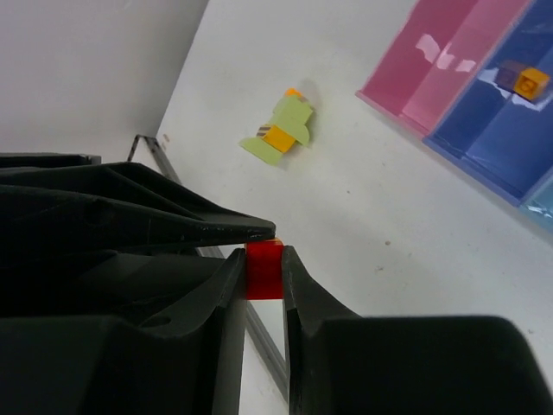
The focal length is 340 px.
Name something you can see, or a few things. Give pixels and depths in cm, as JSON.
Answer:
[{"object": "red lego", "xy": [263, 272], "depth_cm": 13.7}]

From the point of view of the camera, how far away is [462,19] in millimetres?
289

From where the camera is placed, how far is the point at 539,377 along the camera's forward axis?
3.1 centimetres

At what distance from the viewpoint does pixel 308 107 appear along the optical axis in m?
0.389

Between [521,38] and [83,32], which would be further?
[83,32]

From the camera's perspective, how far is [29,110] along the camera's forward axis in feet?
2.080

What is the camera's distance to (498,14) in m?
0.273

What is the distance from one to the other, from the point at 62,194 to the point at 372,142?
0.307 metres

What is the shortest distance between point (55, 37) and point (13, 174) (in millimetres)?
630

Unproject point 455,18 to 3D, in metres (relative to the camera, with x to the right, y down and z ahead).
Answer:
(0.149, -0.161, 0.284)

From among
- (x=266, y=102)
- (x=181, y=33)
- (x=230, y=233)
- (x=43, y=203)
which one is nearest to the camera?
(x=43, y=203)

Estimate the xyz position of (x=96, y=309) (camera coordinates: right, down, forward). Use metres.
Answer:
(-0.062, 0.034, 0.116)

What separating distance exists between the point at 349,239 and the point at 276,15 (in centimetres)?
32.9

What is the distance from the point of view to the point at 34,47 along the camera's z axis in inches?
22.74

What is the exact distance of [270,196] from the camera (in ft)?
1.506

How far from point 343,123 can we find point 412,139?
0.085 meters

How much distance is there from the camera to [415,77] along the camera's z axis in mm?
305

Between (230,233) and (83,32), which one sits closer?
(230,233)
